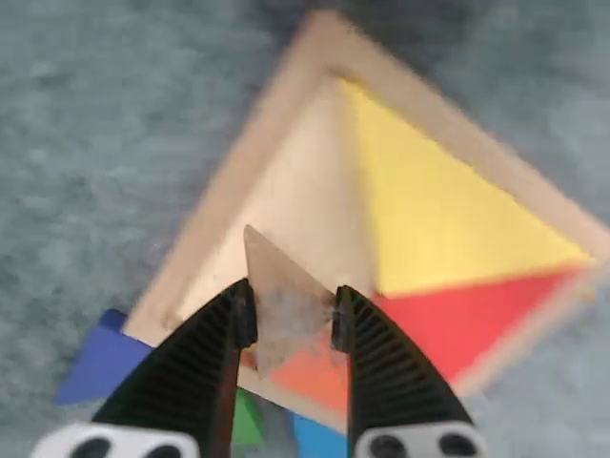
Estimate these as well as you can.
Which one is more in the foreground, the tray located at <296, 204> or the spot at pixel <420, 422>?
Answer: It looks like the spot at pixel <420, 422> is nearer.
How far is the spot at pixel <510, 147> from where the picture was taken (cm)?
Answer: It's 13.3 cm away.
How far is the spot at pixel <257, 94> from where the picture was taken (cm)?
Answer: 11.8 cm, roughly.
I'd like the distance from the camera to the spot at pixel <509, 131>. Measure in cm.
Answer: Roughly 13.0 cm from the viewpoint.
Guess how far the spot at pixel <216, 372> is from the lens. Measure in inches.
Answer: 3.6 in from the camera.
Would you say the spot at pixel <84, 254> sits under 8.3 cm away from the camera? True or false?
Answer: false
